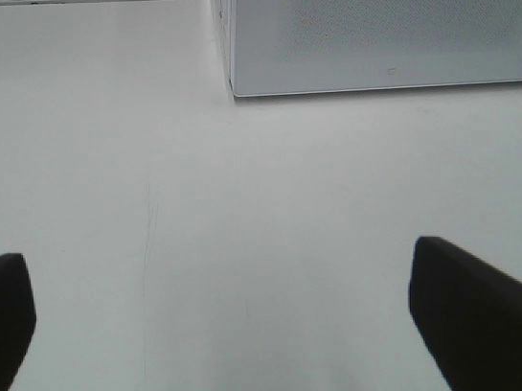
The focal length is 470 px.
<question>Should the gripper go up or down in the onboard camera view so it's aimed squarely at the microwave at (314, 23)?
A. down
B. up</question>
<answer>B.</answer>
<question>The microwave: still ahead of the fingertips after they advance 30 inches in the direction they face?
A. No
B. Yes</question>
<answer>A.</answer>
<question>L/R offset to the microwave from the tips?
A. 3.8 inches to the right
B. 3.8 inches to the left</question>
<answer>A.</answer>
